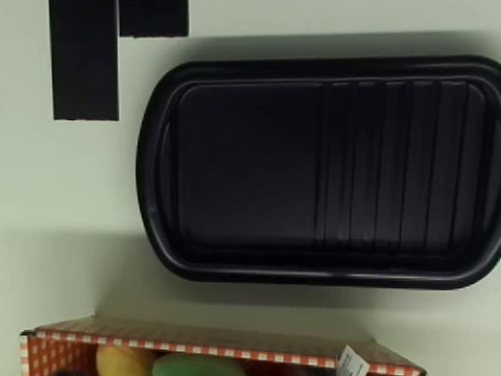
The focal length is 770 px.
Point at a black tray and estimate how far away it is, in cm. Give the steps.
Position in the image: (334, 170)
Opposite edges: (333, 59), (333, 285)
Size in pixels = 285 - 59 = 226 px
Actual size ≈ 15.5 cm
Distance from the camera = focal length * actual size / size in pixels = 770 * 15.5 / 226 = 52.8 cm
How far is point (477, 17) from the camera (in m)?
0.498
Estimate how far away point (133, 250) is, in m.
0.597
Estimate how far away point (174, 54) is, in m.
0.544
